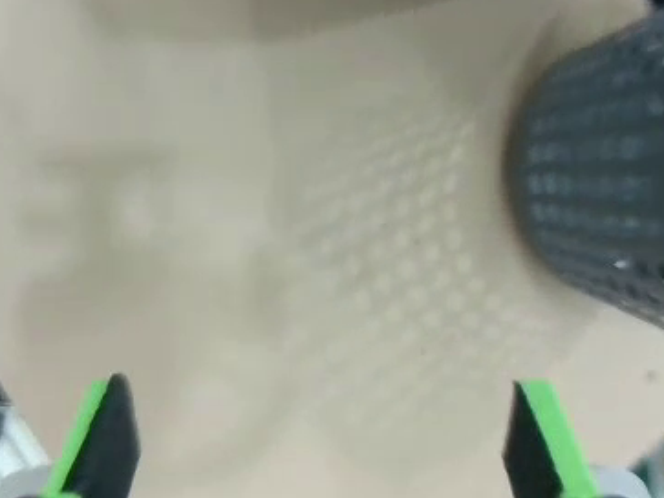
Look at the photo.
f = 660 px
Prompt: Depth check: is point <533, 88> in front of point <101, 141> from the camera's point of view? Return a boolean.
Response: false

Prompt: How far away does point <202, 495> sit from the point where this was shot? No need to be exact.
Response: around 17 inches

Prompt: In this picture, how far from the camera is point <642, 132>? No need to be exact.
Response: around 12 inches

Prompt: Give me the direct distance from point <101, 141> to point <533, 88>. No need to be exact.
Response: around 12 inches

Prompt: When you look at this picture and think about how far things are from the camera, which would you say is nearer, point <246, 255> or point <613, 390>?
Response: point <246, 255>

